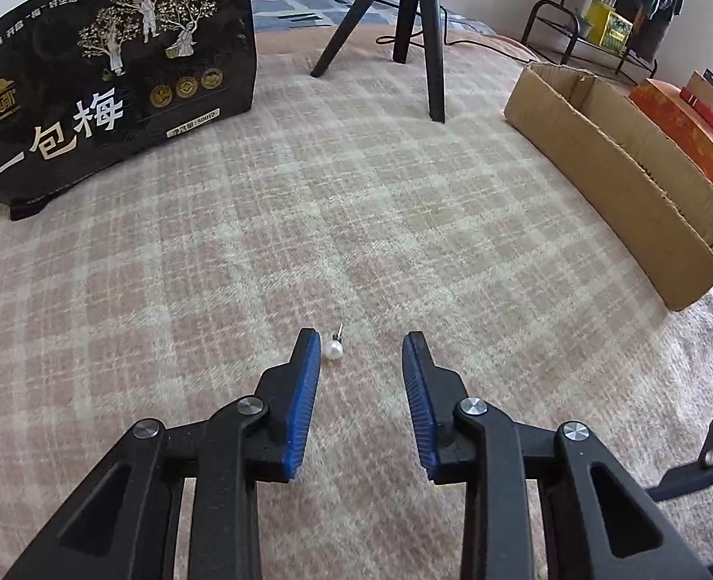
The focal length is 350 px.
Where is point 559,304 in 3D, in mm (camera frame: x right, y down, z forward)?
(123, 12, 186)

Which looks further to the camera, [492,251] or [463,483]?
[492,251]

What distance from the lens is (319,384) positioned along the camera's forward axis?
0.149m

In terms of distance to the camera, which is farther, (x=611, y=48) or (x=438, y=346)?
(x=611, y=48)

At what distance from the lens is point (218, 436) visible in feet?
0.224

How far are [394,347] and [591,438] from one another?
108mm

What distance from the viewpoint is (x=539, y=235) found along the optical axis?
21.4 centimetres

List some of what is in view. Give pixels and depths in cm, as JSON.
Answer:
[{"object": "bed blanket", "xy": [357, 212], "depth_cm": 20.3}]

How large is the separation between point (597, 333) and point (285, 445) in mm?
197

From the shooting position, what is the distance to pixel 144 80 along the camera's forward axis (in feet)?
0.560

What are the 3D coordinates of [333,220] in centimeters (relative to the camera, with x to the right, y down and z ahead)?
(-1.3, -4.0, 19.7)

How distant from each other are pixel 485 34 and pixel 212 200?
611mm

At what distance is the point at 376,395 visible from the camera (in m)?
0.150

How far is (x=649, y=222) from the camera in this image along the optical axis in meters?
0.191

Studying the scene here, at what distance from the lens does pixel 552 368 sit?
164mm

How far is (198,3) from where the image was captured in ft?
0.503

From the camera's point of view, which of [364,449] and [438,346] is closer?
[364,449]

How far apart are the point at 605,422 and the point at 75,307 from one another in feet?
0.985
